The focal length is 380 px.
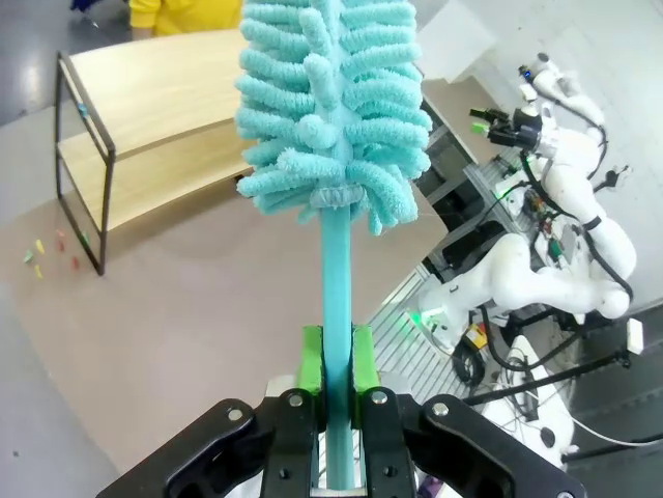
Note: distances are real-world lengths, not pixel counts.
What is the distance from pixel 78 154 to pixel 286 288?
0.515m

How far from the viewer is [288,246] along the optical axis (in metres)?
0.882

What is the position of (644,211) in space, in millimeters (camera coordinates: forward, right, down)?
(2741, 3023, -430)

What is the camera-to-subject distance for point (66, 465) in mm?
970

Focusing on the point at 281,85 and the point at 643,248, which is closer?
the point at 281,85

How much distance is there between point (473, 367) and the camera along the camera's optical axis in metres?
1.255

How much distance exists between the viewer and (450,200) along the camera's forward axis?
2.769 m

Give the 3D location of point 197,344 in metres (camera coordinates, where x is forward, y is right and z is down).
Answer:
(0.666, -0.257, 0.168)

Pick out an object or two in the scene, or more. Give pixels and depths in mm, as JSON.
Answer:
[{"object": "fluffy duster", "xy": [332, 104], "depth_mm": 113}]

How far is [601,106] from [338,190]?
3.697 metres

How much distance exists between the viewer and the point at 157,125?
41.5 centimetres

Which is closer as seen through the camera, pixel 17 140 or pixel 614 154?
pixel 17 140

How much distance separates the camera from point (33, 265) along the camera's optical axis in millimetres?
537

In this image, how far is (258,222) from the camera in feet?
2.833

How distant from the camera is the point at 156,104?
1.398 ft

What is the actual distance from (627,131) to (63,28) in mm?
4538

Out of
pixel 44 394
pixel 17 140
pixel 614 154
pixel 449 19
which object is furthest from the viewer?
pixel 614 154

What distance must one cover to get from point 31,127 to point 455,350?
2.195 meters
